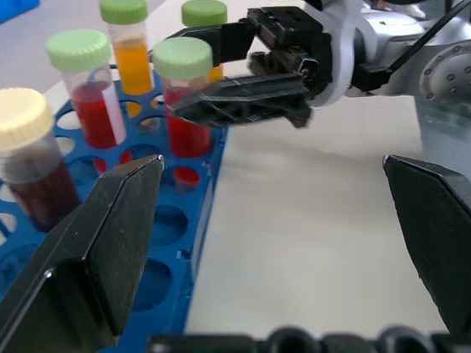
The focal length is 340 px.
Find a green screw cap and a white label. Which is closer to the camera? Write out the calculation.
Green screw cap: pixel (122, 8), depth ≈ 23.8 cm
White label: pixel (109, 93), depth ≈ 21.2 cm
Compare the depths: 21.2 < 23.8
Closer to the camera: white label
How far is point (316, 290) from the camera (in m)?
0.206
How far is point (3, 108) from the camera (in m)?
0.141
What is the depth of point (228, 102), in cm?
18.6
